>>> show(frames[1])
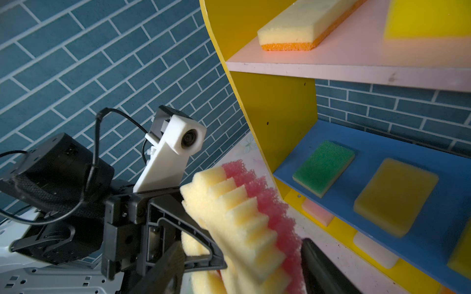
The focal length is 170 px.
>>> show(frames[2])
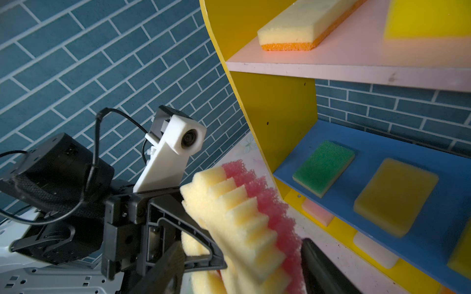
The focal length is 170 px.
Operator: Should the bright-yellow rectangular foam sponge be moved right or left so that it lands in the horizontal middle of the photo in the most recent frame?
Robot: Left.
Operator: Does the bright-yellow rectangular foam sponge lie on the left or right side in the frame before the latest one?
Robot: Right.
